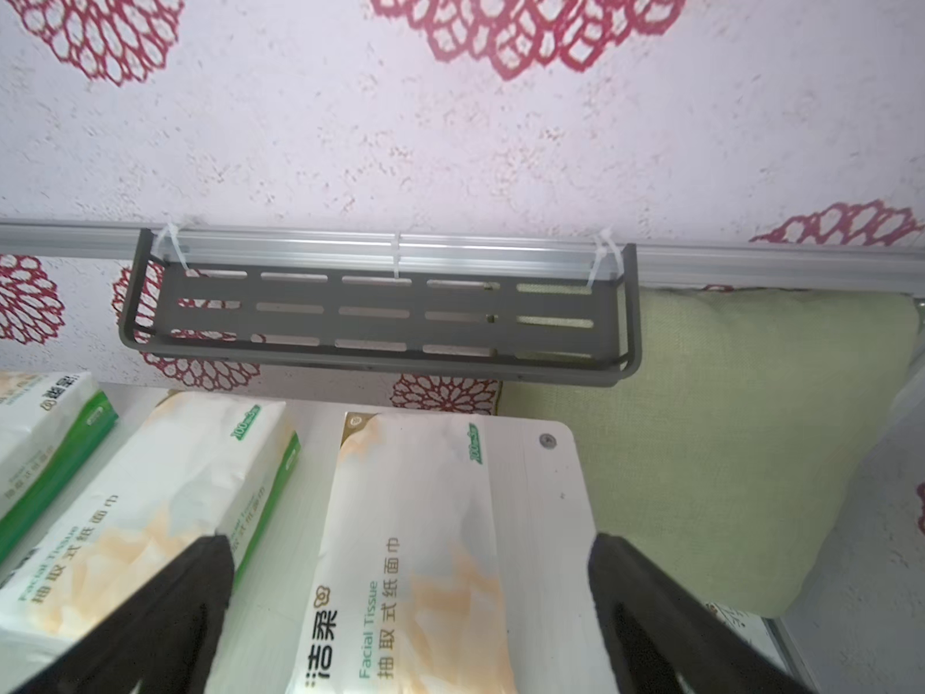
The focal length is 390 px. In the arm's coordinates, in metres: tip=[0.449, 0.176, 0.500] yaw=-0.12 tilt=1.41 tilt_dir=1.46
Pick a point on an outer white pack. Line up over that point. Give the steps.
Outer white pack: at (404, 625)
Where the gripper would land: (424, 679)
Offset right in the picture ~ -0.007 m
Offset up in the picture ~ 0.015 m
Picture right, in the arm's axes = (cos(yaw), sin(yaw)) = (cos(-0.12), sin(-0.12)) = (0.993, -0.120)
Picture up, in the arm's axes = (-sin(yaw), cos(yaw)) = (0.120, 0.993)
Move = offset right * picture right + offset up * picture up = -0.007 * (0.993, -0.120) + 0.015 * (0.120, 0.993) = (-0.005, 0.016) m
New position = tip + move = (0.449, 0.176) + (-0.005, 0.016) = (0.444, 0.192) m
Length of the move = sqrt((-0.005)**2 + 0.016**2) = 0.017 m
Lined up to begin with (within 0.02 m)? 0.017 < 0.02, so yes
